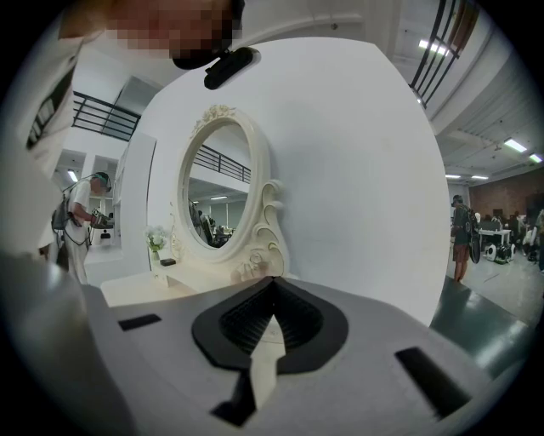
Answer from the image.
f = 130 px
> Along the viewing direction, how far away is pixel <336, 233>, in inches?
That's 14.1 in.
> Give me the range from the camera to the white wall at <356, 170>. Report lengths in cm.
About 33.2 cm.
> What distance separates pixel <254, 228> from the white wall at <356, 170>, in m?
Close to 0.355 m.
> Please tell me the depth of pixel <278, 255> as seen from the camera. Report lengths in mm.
The depth is 353 mm.
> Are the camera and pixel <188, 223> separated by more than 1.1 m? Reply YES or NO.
NO
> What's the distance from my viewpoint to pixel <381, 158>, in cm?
The depth is 30.2 cm.
